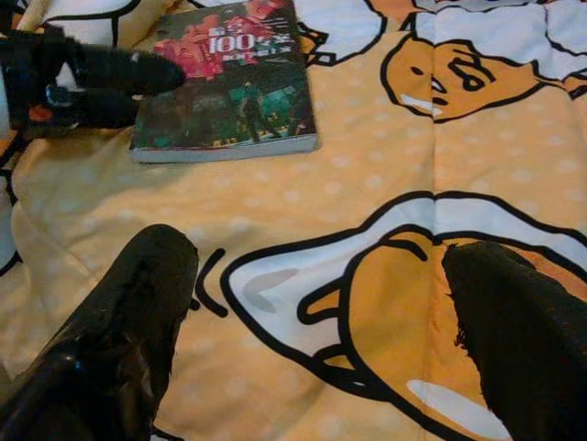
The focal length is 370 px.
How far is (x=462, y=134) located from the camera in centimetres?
27.8

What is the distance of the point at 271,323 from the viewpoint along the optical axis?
209mm

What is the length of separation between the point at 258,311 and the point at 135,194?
12.9 cm

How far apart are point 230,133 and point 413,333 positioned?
193 mm

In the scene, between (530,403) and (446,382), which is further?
(446,382)

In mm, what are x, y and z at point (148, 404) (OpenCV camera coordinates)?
(-27, 34, 69)

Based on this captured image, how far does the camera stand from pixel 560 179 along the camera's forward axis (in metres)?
0.24

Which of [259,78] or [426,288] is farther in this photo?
[259,78]

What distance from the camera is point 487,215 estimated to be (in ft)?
0.75

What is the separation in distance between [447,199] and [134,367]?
220 mm

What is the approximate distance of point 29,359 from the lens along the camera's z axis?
11.61 inches

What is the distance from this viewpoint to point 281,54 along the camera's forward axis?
339 mm

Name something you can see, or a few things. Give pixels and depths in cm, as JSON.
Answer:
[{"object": "book", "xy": [230, 84], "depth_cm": 32.4}]

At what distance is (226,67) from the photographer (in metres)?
0.34

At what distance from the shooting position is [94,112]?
0.25m

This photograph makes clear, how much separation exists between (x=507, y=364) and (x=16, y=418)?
8.4 centimetres

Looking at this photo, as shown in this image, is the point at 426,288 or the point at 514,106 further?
the point at 514,106

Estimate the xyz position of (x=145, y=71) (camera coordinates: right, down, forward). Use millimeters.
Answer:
(-95, -95, 239)
